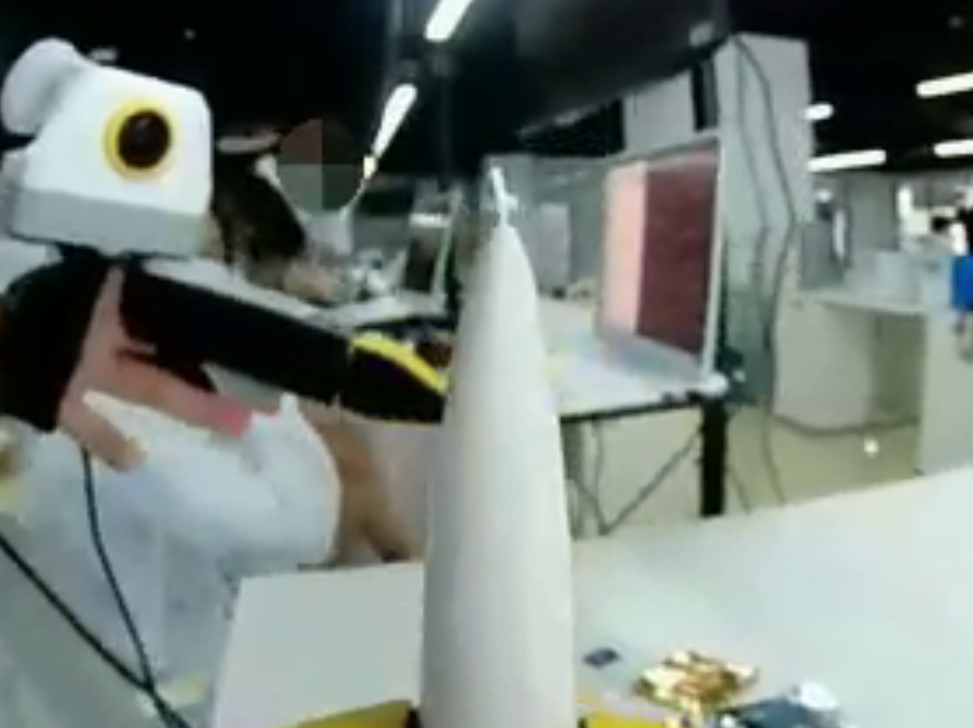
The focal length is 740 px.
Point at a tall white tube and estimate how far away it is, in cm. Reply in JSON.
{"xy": [498, 519], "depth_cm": 9.7}
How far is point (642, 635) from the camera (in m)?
0.495
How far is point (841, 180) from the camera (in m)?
5.105
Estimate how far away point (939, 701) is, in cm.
36.3
